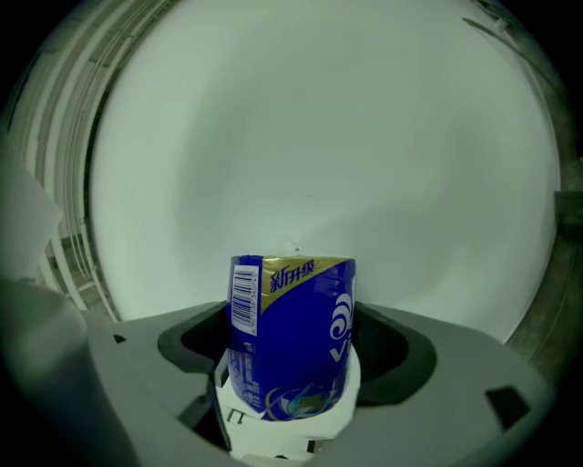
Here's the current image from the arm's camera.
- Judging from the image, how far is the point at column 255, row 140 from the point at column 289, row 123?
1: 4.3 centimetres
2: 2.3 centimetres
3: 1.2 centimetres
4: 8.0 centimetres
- 1: 4.3 centimetres
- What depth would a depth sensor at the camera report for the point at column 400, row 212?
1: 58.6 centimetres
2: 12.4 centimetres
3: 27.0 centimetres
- 2: 12.4 centimetres
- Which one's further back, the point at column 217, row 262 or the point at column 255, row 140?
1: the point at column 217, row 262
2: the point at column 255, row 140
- 1: the point at column 217, row 262
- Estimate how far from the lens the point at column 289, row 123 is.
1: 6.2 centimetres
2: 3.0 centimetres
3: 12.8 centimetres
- 3: 12.8 centimetres
